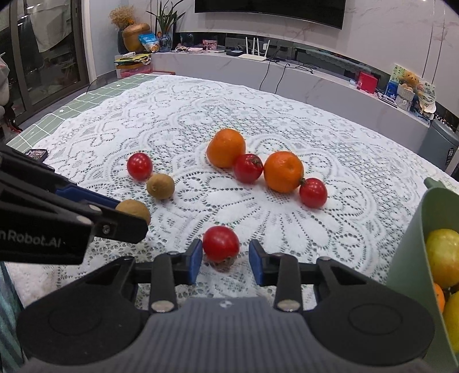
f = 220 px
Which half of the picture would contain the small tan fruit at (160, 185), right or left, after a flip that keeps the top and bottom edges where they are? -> Right
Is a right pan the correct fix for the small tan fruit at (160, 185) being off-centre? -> No
